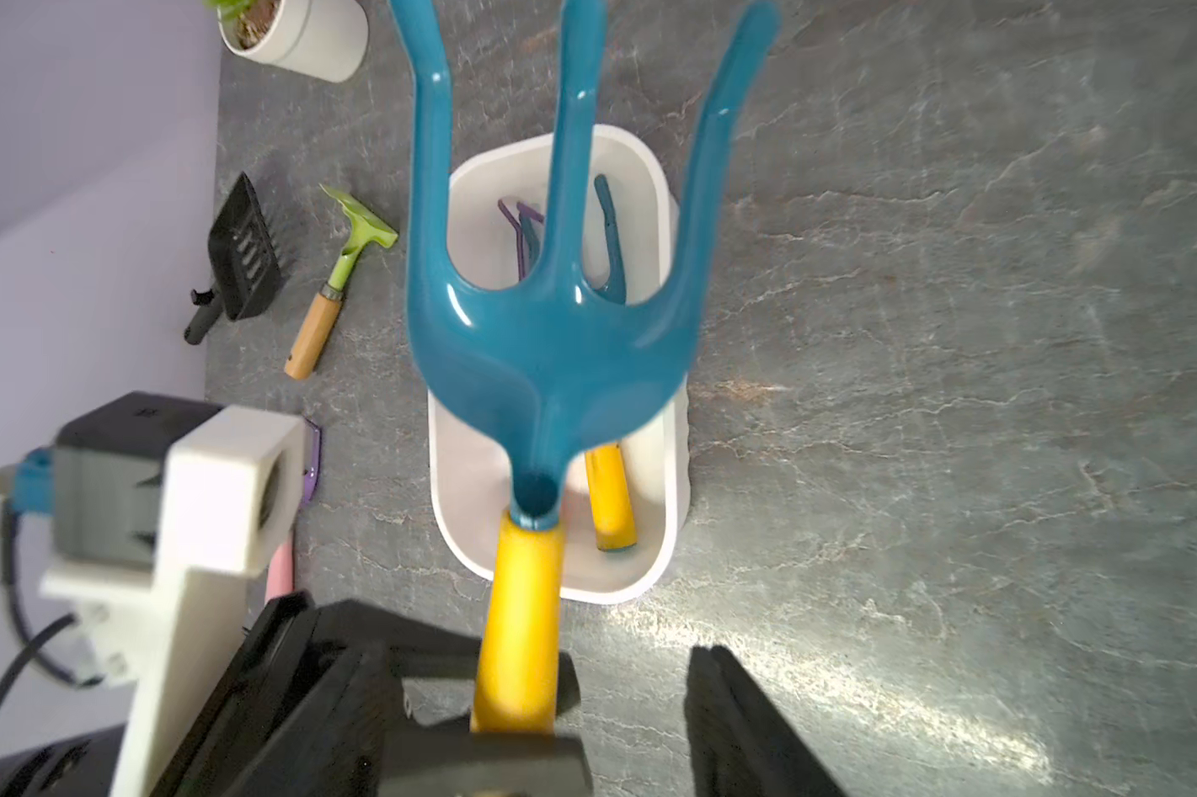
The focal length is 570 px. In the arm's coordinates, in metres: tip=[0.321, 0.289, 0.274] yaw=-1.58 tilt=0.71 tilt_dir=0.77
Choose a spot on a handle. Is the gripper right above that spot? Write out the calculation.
Handle: pixel (328, 303)
Where the gripper would land: (772, 470)
Offset right in the image ≈ -0.357 m
Offset up in the image ≈ 0.106 m
Image right, in the arm's axes = (cos(yaw), sin(yaw)) = (cos(-1.58), sin(-1.58)) = (-0.009, -1.000)
Image up, in the arm's axes = (-sin(yaw), cos(yaw)) = (1.000, -0.009)
Move = offset right × image right + offset up × image up = -0.357 × (-0.009, -1.000) + 0.106 × (1.000, -0.009) = (0.109, 0.356) m
New position = tip + move = (0.321, 0.289) + (0.109, 0.356) = (0.430, 0.645) m
Distance to move = √(0.109² + 0.356²) = 0.372 m
Lined up (within 0.02 m)? 0.372 ≥ 0.02, so no
